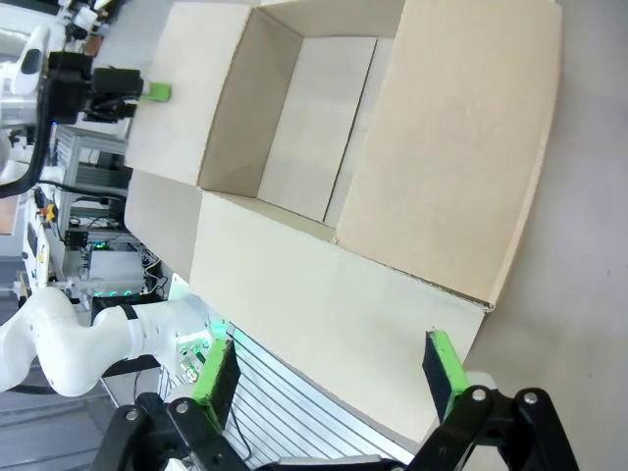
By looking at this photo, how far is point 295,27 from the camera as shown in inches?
16.63

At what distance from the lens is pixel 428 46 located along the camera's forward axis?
213 mm

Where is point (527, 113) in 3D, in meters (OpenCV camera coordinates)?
(0.143, -0.087, 0.198)

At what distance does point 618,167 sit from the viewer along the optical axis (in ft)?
0.776

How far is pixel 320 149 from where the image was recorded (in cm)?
43.3

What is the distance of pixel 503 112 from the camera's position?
0.667 ft

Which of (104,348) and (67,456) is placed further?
(67,456)

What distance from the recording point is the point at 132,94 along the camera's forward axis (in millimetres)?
349

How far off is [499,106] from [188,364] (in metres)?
0.733

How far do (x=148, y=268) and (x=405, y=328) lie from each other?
218.2 cm

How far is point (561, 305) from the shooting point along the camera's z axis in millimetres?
270

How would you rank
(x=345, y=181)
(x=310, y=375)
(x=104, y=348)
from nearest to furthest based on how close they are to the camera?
1. (x=310, y=375)
2. (x=345, y=181)
3. (x=104, y=348)

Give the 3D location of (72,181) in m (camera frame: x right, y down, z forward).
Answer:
(-1.233, -0.314, 1.493)

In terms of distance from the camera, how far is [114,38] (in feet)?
9.427

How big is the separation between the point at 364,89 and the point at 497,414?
0.389 meters

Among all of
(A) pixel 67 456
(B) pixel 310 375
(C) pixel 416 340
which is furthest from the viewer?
(A) pixel 67 456

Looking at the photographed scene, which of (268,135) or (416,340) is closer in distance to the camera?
(416,340)

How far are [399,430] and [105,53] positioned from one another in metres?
4.201

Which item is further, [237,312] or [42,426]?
[42,426]

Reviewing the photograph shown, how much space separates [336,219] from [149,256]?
2.034 m

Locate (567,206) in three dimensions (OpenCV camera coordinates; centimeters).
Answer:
(23.4, -3.4, 26.9)

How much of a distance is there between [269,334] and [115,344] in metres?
0.393

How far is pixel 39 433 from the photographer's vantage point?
203.2cm
